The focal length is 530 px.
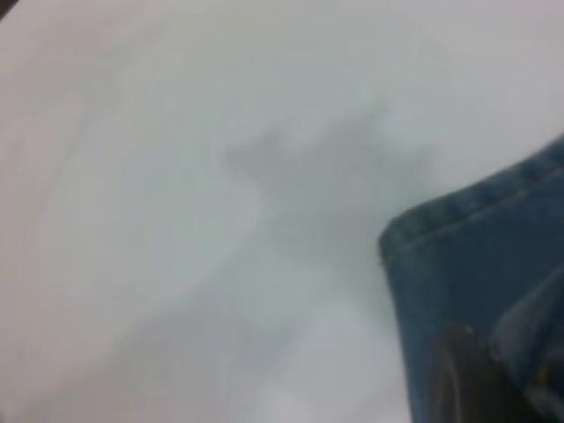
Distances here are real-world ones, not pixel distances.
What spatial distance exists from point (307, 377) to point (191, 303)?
0.089 metres

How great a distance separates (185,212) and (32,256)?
0.136 m

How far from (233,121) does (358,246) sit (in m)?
0.138

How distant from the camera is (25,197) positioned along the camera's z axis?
435 mm

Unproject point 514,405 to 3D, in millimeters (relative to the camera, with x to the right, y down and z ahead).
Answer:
(40, 32, 93)

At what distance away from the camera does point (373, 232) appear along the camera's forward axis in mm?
290

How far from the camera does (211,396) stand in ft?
0.960

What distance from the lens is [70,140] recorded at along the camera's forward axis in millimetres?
440

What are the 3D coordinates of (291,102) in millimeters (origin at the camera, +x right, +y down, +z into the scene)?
(9, -76, 355)

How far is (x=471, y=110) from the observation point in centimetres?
29.2

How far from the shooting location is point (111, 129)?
42.6cm

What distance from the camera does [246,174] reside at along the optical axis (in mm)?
345

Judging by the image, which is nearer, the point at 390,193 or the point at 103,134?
the point at 390,193

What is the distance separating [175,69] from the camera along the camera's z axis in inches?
16.67

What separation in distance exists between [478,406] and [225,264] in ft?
0.800

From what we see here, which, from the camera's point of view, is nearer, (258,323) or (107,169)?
(258,323)

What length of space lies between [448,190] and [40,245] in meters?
0.295

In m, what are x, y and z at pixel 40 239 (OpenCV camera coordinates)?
(-0.179, 0.017, 0.407)

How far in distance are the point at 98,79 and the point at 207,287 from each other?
0.789ft

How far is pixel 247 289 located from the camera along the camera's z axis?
1.016 ft
